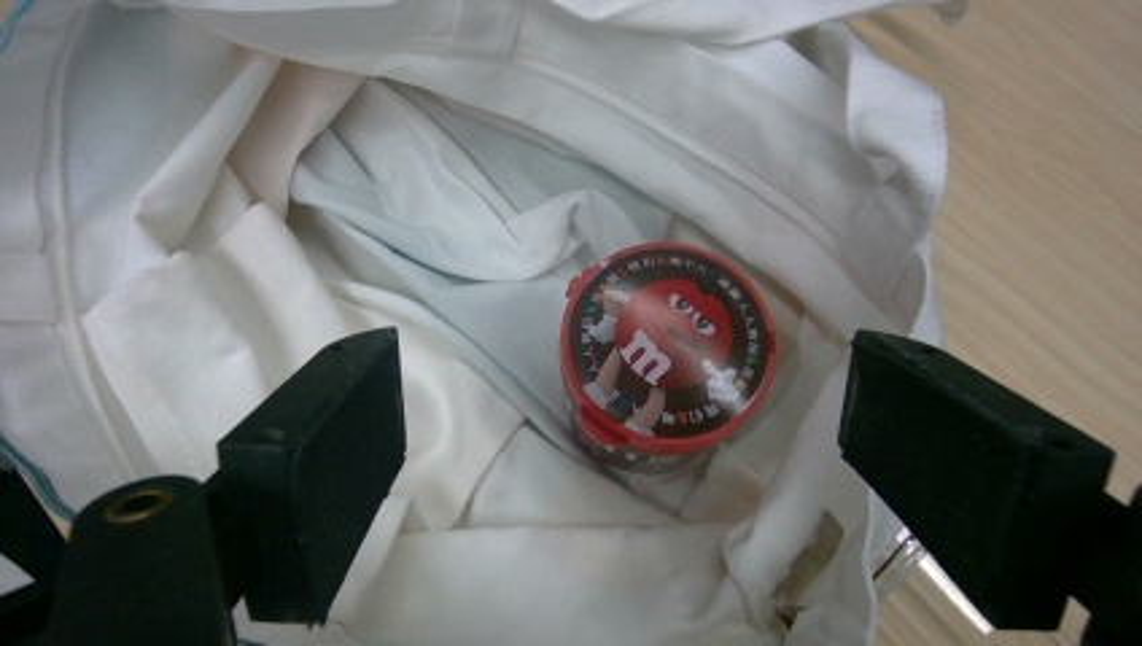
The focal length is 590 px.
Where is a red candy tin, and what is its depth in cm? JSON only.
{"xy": [669, 343], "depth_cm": 16.9}
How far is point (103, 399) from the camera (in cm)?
19.4
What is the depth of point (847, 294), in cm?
18.4
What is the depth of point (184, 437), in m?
0.198
